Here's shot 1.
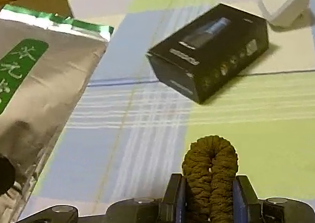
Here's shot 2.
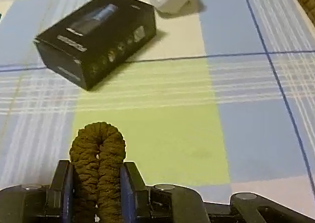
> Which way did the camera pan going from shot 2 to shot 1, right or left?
Left.
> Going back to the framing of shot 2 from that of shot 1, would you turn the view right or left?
Right.
